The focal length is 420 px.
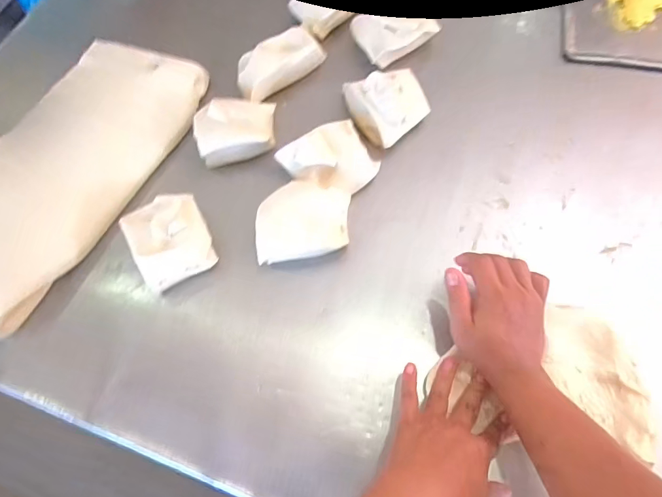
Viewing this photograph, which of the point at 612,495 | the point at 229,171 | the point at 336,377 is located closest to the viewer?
the point at 612,495

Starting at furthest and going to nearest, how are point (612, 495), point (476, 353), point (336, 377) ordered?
point (336, 377) → point (476, 353) → point (612, 495)

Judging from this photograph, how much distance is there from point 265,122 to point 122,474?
1175mm

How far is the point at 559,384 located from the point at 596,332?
0.073 metres

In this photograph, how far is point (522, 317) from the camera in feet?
1.348

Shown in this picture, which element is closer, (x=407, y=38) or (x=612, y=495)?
(x=612, y=495)

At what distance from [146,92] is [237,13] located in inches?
15.33

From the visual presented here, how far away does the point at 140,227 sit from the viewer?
0.487 metres

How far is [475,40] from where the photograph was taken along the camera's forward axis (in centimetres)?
66.8

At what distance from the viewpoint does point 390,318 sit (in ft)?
1.593

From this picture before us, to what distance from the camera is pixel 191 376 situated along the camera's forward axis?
0.472 m

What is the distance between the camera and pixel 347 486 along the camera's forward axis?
1.368ft

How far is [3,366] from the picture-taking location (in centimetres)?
48.3

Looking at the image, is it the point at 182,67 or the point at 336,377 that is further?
the point at 182,67

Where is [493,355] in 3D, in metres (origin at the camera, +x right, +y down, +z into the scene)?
(0.153, 0.101, 0.400)

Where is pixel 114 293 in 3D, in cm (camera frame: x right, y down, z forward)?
(-26.3, 5.4, 51.5)

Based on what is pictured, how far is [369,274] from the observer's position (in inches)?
19.92

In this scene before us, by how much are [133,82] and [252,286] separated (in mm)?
356

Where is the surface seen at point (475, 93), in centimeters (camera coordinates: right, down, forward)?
(21.1, -22.7, 61.9)

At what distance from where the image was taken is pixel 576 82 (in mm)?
629

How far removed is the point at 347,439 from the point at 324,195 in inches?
10.62

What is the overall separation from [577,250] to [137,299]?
0.534 m
